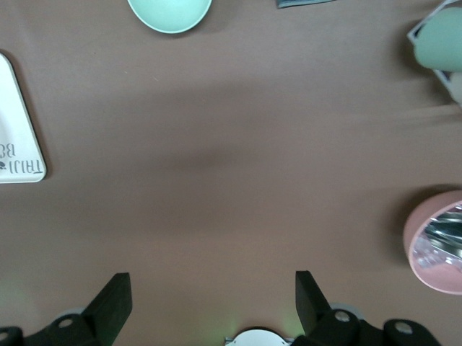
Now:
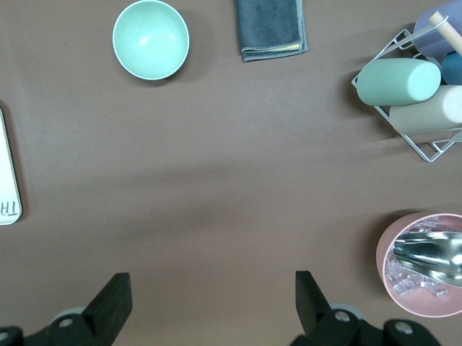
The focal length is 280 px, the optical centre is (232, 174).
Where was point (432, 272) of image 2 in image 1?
[459, 251]
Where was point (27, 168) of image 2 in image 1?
[45, 127]
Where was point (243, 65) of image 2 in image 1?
[277, 12]
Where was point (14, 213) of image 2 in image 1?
[39, 170]
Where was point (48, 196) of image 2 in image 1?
[70, 156]
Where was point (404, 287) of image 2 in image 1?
[429, 261]
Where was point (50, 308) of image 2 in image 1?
[83, 257]
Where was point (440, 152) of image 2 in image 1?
out of view
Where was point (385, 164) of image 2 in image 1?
[431, 135]
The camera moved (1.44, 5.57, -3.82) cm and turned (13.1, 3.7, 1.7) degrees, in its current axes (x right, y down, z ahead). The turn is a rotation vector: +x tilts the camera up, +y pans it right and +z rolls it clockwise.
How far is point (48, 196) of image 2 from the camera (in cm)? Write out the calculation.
Match in image 1: (70, 156)
Lens distortion: small
Corrected for the turn = (70, 156) rotated by (-13.1, -3.7, -1.7) degrees = (43, 226)
Parallax in y = 226 − 196 = 30 px
Pixels from centre = 226 − 174 = 52 px
Depth = (focal length × move down − pixels from centre × move ahead) ÷ parallax = (280 × 5.57 − 52 × (-3.82)) ÷ 30 = (1559.6 − (-198.64)) ÷ 30 = 1758.24 ÷ 30 = 58.6 cm
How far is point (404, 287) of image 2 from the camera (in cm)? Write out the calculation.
Match in image 1: (429, 261)
Lens distortion: small
Corrected for the turn = (429, 261) rotated by (-13.1, -3.7, -1.7) degrees = (425, 326)
Parallax in y = 326 − 287 = 39 px
Pixels from centre = 326 − 174 = 152 px
Depth = (focal length × move down − pixels from centre × move ahead) ÷ parallax = (280 × 5.57 − 152 × (-3.82)) ÷ 39 = (1559.6 − (-580.64)) ÷ 39 = 2140.24 ÷ 39 = 54.9 cm
